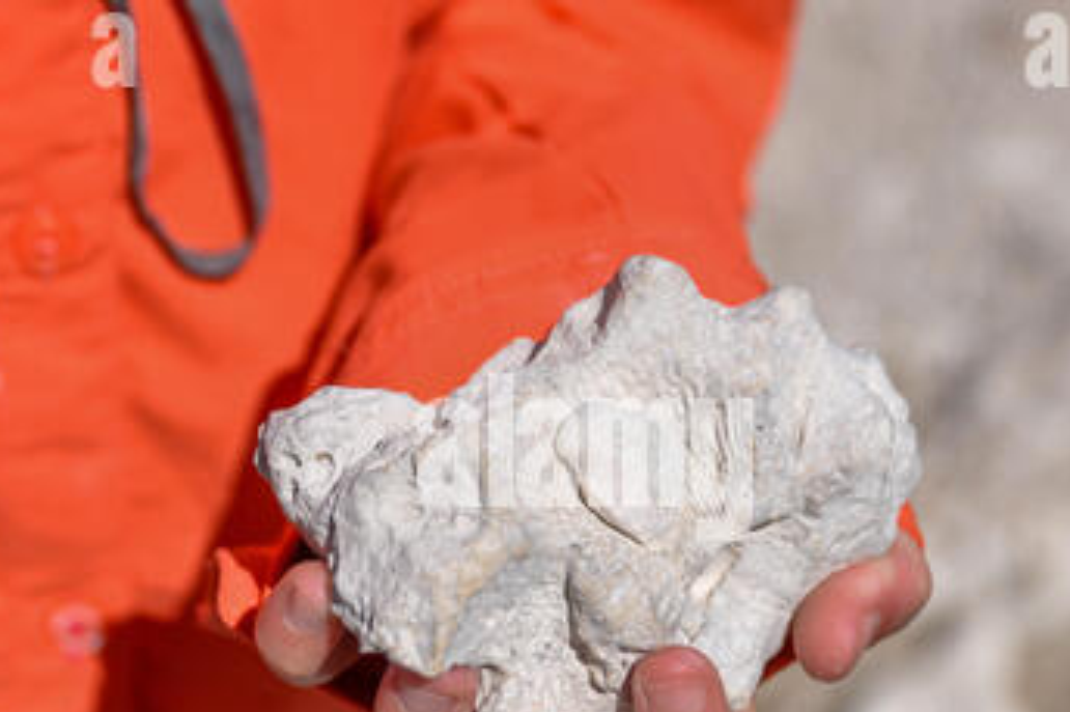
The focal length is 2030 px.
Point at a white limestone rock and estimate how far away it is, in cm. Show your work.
Pixel: (598, 499)
Opposite edges: (331, 567), (909, 424)
Apparent span = sqrt((909 - 331)^2 + (567 - 424)^2) = 595 px
Real span: about 9.3 cm
Depth = focal length * real span / apparent span = 2030 * 9.3 / 595 = 31.7 cm
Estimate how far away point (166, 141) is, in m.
0.333
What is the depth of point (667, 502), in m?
0.319
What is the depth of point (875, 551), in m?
0.326
